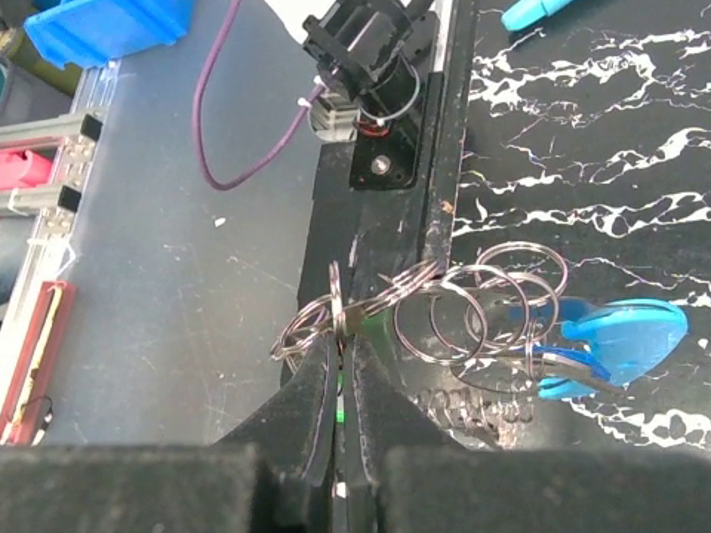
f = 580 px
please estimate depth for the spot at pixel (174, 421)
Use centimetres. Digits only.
60.2
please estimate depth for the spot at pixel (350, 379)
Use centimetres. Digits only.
11.0
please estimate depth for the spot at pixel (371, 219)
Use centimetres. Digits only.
56.9
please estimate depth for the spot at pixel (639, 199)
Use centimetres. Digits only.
46.0
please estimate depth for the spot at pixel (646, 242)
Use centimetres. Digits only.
44.8
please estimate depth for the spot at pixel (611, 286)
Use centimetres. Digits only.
44.9
